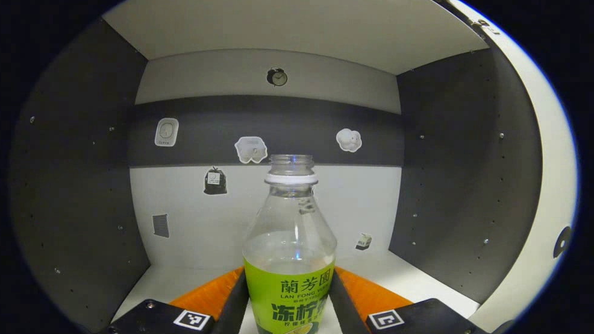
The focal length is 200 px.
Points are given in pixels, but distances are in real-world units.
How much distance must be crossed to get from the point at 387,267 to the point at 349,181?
0.646ft

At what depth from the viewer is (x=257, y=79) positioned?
0.271m

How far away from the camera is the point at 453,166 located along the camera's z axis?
22.4cm

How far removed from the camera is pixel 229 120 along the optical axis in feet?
0.849

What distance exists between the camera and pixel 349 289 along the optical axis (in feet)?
0.305

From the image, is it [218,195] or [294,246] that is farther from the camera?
[218,195]

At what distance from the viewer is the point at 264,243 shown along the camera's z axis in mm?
99

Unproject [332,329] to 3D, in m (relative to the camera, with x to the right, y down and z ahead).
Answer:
(0.046, 0.211, 0.143)

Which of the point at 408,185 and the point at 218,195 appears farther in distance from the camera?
the point at 408,185

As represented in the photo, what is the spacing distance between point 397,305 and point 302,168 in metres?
0.107

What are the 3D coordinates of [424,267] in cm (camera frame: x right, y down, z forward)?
(23.2, 19.3, 24.3)

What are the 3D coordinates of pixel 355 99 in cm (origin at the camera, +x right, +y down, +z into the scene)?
(10.5, -13.9, 31.7)

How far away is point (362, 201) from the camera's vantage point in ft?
1.060

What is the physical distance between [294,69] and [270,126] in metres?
0.126

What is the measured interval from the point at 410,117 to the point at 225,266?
1.490ft

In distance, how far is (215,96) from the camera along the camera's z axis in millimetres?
252

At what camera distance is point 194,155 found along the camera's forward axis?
9.64 inches

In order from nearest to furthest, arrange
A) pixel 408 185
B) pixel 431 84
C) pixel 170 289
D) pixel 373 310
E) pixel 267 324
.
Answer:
pixel 373 310, pixel 267 324, pixel 170 289, pixel 431 84, pixel 408 185

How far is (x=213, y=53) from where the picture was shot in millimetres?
249

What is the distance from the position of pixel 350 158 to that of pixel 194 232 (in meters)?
0.282

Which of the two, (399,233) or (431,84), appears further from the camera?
(399,233)

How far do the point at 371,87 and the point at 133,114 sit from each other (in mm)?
421

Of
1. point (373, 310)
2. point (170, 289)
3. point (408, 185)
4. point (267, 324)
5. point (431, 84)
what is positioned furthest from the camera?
point (408, 185)
